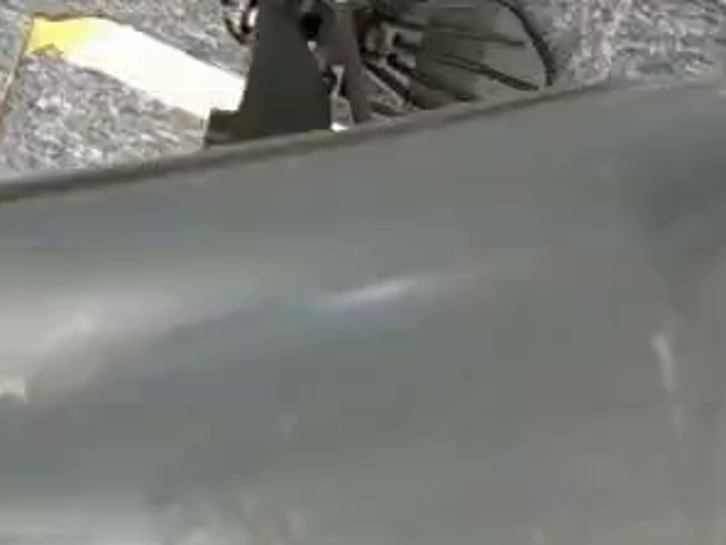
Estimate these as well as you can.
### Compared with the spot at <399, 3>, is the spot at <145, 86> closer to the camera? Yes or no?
No

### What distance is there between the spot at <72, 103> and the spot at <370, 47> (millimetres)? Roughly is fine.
Approximately 310 mm

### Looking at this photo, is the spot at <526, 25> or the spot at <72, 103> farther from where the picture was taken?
The spot at <72, 103>

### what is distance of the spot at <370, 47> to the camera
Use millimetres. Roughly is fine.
Approximately 710 mm

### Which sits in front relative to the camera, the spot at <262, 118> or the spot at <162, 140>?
The spot at <262, 118>

